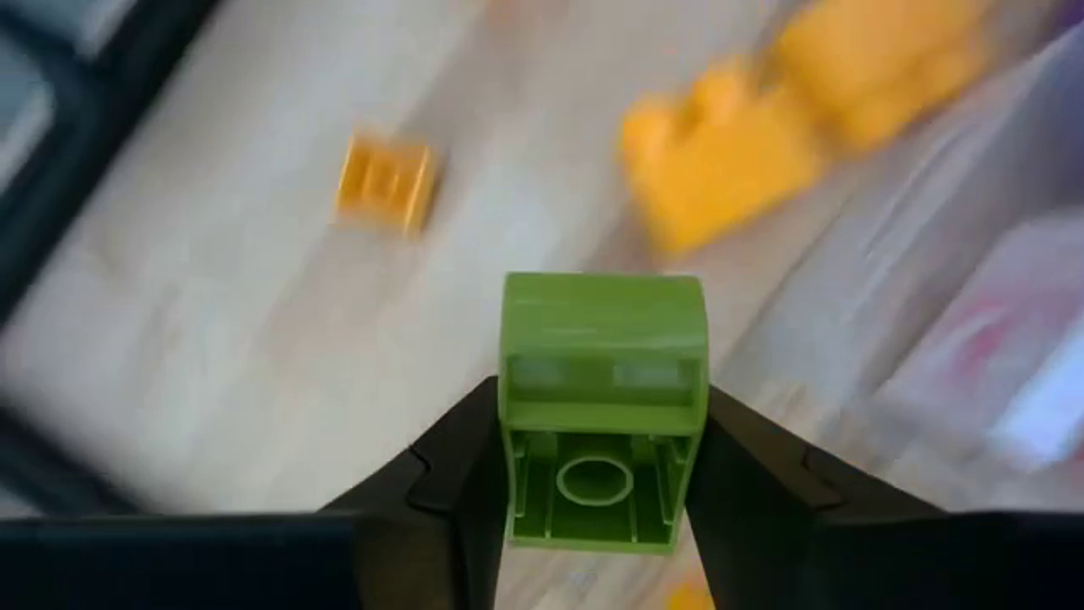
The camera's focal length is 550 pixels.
Does the green brick at (602, 412) measure wider than 8 centimeters across?
1. No
2. Yes
1
i need the depth for the green brick at (602, 412)
1. 3.8 centimeters
2. 5.7 centimeters
3. 8.6 centimeters
3
